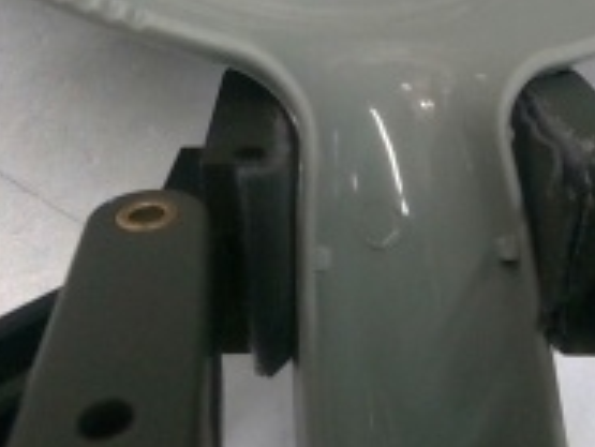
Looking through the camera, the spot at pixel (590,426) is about 0.129 meters away.
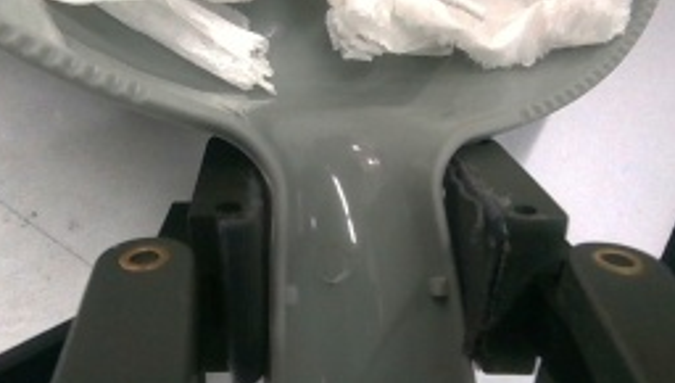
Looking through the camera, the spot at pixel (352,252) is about 0.081 meters away.
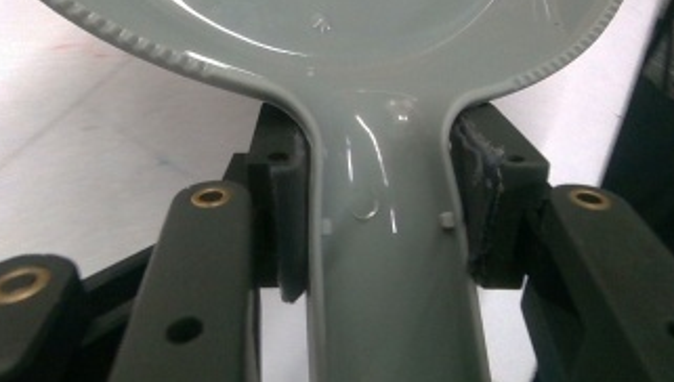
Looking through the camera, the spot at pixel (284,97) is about 0.089 meters away.
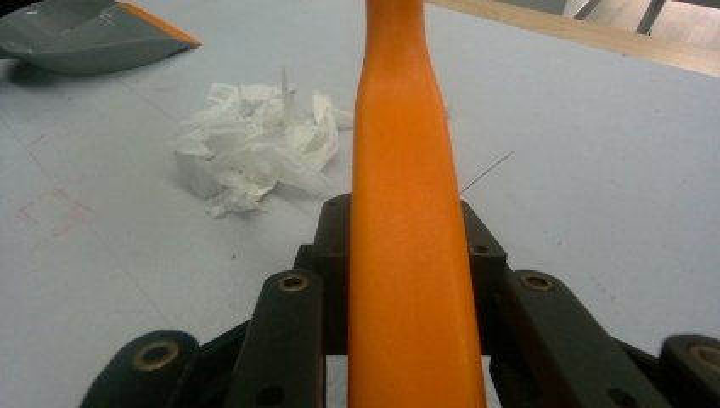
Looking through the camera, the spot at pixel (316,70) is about 0.332 meters away.
